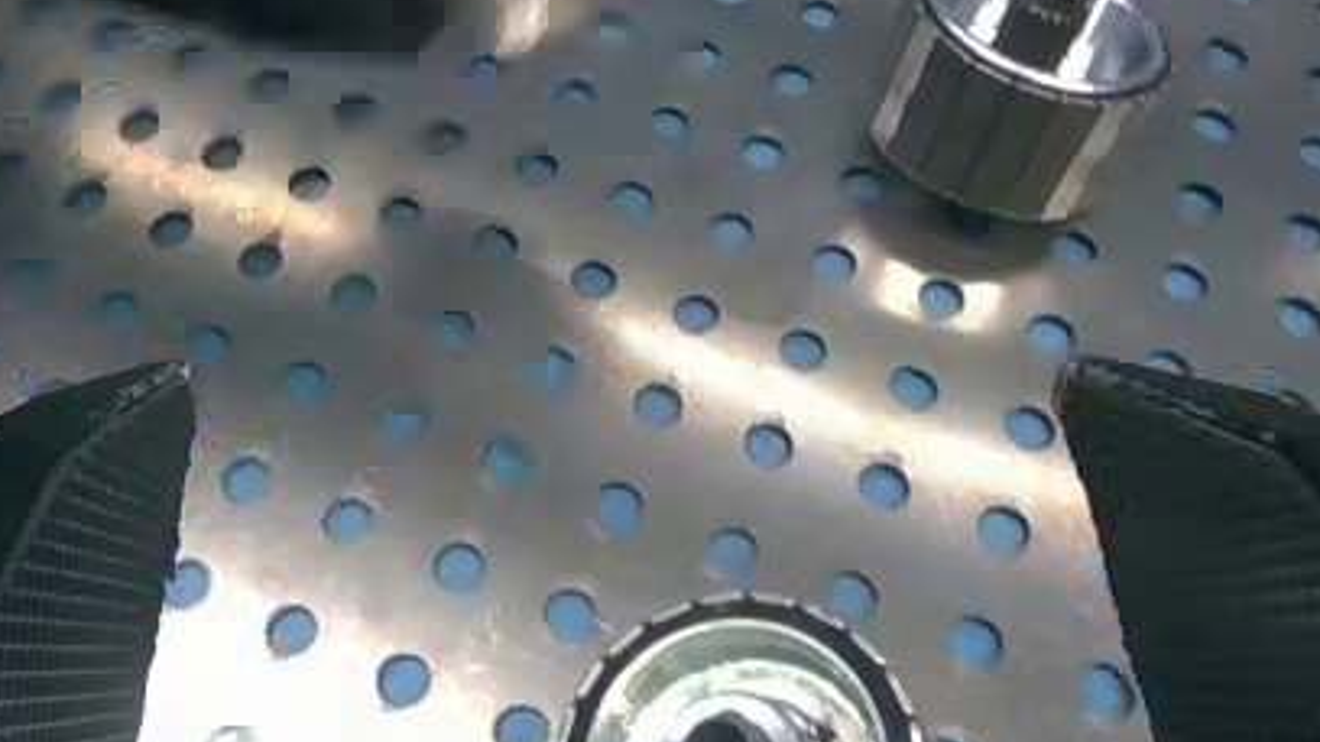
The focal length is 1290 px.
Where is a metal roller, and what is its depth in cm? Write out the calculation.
Position in the image: (1026, 63)
Edges: (900, 36), (1124, 132)
Size in pixels = sqrt((1124 - 900)**2 + (132 - 36)**2) = 244 px
Actual size ~ 3.2 cm
Distance from the camera = focal length * actual size / size in pixels = 1290 * 3.2 / 244 = 16.9 cm
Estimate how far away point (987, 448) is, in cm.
17.0
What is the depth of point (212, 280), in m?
0.188
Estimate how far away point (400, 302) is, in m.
0.185
